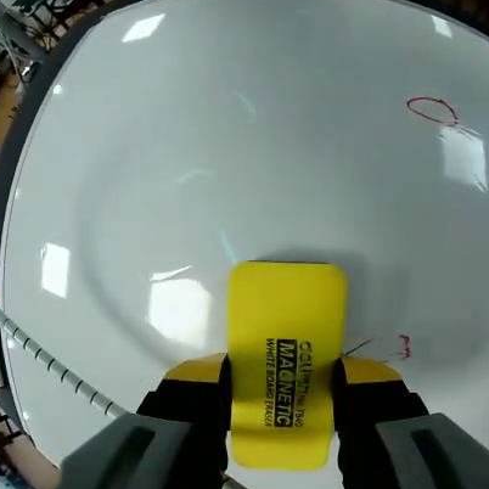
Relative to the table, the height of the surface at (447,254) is 0.00m.
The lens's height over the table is 0.13m.
